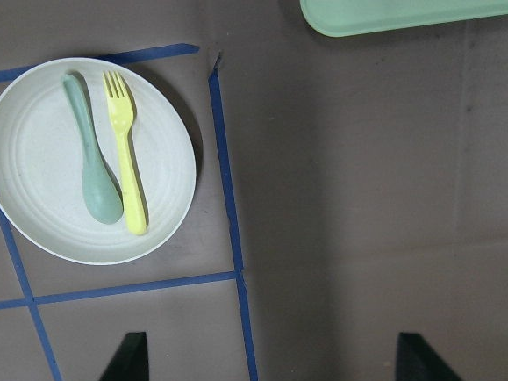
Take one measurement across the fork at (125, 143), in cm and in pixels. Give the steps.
Real size: about 16.1 cm
Edge pixels: (114, 71), (140, 233)
Size in the image = sqrt((140 - 114)^2 + (233 - 71)^2) = 164 px
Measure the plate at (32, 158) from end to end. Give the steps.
Real size: about 20.3 cm
Edge pixels: (11, 83), (167, 239)
Size in the image = sqrt((167 - 11)^2 + (239 - 83)^2) = 221 px
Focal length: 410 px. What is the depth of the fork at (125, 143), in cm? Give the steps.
Depth = focal length * real size / size in the image = 410 * 16.1 / 164 = 40.3 cm
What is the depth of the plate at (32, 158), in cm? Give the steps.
Depth = focal length * real size / size in the image = 410 * 20.3 / 221 = 37.7 cm
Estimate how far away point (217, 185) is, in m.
0.430
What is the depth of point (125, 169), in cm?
40.8
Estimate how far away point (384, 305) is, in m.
0.483
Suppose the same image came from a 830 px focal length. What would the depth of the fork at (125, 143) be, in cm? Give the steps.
Depth = focal length * real size / size in the image = 830 * 16.1 / 164 = 81.5 cm
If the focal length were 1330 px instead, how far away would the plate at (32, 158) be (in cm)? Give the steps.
Depth = focal length * real size / size in the image = 1330 * 20.3 / 221 = 122.2 cm
